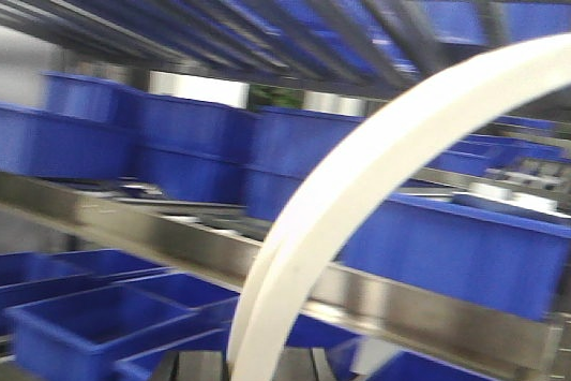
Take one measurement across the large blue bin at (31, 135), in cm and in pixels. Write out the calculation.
True size ≈ 17.3 cm
Edges: (23, 174), (37, 109)
Size in the image = √((37 - 23)² + (174 - 109)²) = 66 px
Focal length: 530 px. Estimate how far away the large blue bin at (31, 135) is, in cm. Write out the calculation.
Distance = focal length · true size / size in the image = 530 · 17.3 / 66 = 138.9 cm
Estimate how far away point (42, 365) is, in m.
1.448
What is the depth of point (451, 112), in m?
0.083
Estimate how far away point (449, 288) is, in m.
0.860
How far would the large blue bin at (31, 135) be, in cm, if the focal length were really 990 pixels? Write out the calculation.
Distance = focal length · true size / size in the image = 990 · 17.3 / 66 = 259.5 cm
